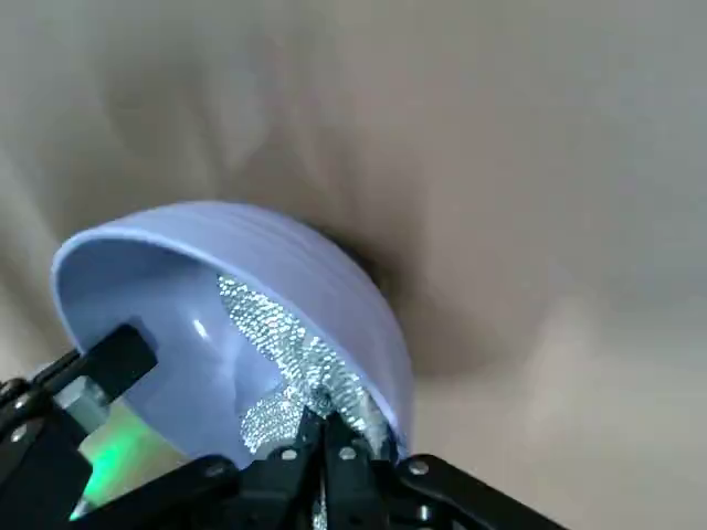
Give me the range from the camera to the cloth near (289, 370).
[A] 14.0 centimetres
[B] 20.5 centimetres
A
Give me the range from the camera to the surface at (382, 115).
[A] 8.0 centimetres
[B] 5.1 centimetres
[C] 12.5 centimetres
C
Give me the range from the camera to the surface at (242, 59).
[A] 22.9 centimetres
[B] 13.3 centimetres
B
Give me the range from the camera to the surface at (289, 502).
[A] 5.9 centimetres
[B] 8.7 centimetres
B
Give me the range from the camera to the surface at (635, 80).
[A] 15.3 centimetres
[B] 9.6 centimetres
B
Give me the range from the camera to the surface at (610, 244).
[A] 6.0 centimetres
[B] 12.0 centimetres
B
